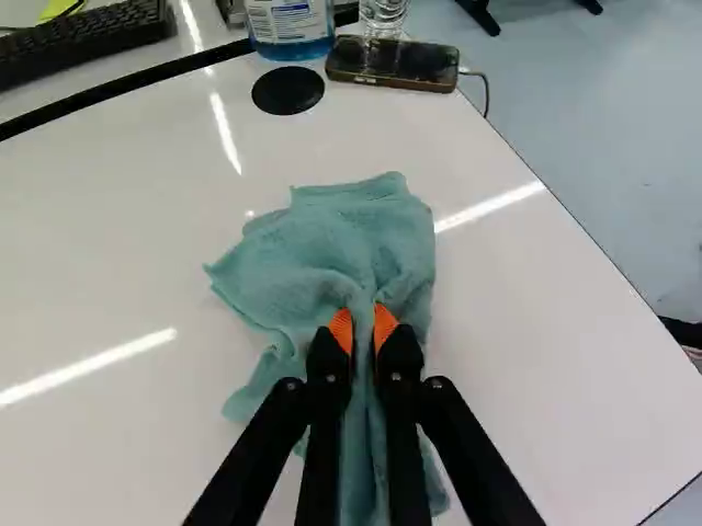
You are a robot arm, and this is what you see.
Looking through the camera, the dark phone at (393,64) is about 322 mm away.
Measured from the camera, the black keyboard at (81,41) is 326 mm away.
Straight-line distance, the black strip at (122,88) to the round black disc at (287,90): 225 mm.
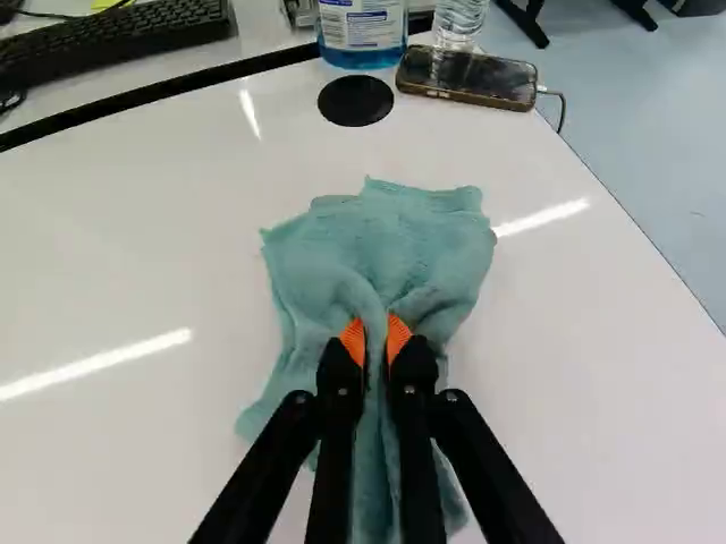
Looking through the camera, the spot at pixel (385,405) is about 125 mm away.
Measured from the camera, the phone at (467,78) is 316 mm away.
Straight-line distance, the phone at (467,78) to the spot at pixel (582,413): 359 mm.
